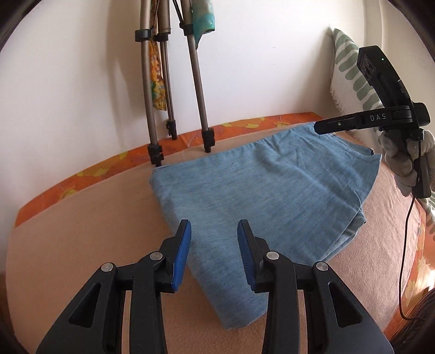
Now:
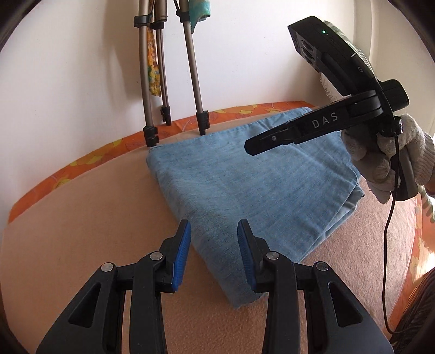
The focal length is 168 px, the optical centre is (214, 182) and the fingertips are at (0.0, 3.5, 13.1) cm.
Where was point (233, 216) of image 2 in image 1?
[230, 248]
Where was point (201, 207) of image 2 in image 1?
[199, 238]
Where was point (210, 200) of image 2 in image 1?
[209, 230]
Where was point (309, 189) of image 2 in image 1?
[310, 216]
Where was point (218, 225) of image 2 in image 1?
[215, 257]
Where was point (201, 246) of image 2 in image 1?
[197, 274]
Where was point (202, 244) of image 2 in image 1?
[199, 274]
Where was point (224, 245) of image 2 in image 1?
[219, 277]
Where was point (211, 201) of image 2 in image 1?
[210, 231]
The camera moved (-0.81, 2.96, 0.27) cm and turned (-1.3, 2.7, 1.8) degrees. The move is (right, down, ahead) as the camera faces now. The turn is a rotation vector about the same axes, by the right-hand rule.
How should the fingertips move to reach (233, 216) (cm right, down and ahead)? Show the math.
Match in image 1: (230, 248)
Lens distortion: too large to triangulate
Depth ≈ 18.1 cm
Right of the camera = (x - centre x) · depth / focal length = (233 - 214) · 18.1 / 168 = 2.0 cm
Down from the camera = (y - centre y) · depth / focal length = (216 - 182) · 18.1 / 168 = 3.7 cm
From the fingertips = (right, down, depth) - fingertips = (2.0, 3.7, 18.1) - (0.0, 3.5, 13.1) = (2.0, 0.2, 5.0) cm
Between the fingers? no
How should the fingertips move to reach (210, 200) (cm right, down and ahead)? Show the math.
Match in image 1: (209, 230)
Lens distortion: small
With the camera's turn undone = (209, 230) rotated by (1.3, -2.7, -1.8) degrees = (203, 226)
Shift in y = 226 - 200 = 26 px
Pixels from centre = 226 - 182 = 44 px
Depth = (focal length · move down - pixels from centre · move ahead) / shift = (168 · 2.96 - 44 · 0.27) / 26 = (497.28 - 11.88) / 26 = 485.4 / 26 = 18.7 cm
Right of the camera = (x - centre x) · depth / focal length = (210 - 214) · 18.7 / 168 = -0.4 cm
Down from the camera = (y - centre y) · depth / focal length = (200 - 182) · 18.7 / 168 = 2.0 cm
From the fingertips = (right, down, depth) - fingertips = (-0.4, 2.0, 18.7) - (0.0, 3.5, 13.1) = (-0.4, -1.5, 5.6) cm
Between the fingers? no
